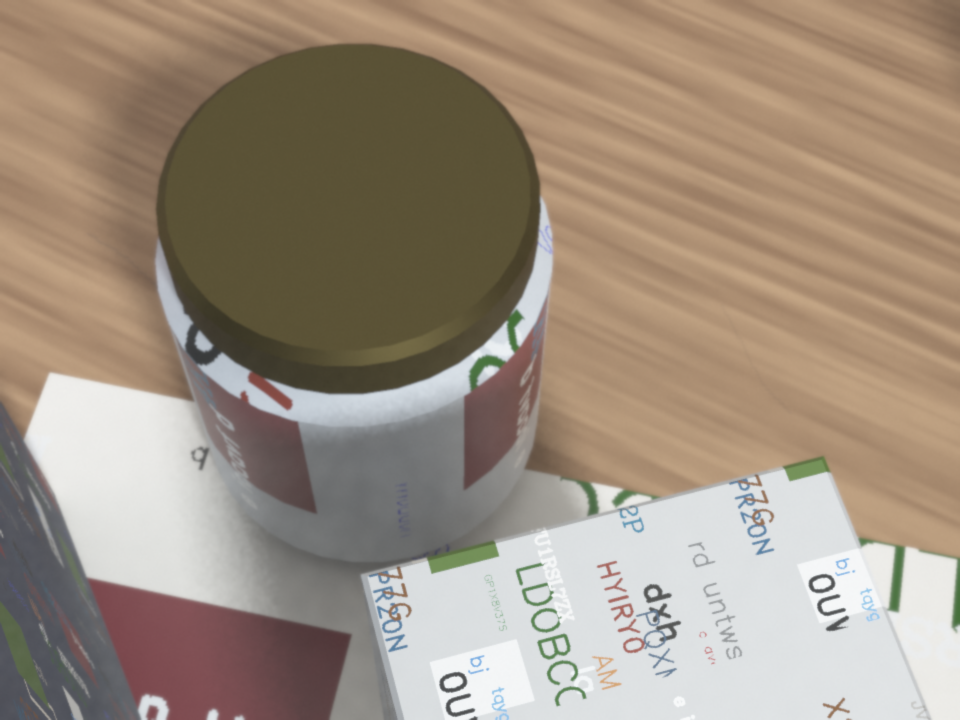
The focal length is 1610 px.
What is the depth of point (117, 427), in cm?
37.5
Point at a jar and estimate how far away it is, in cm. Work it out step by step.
Position in the image: (358, 296)
Opposite edges: (162, 302), (548, 302)
Size in pixels = 548 - 162 = 386 px
True size ≈ 7.3 cm
Distance = focal length × true size / size in pixels = 1610 × 7.3 / 386 = 30.4 cm
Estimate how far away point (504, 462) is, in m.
0.341
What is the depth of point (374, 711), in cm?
34.5
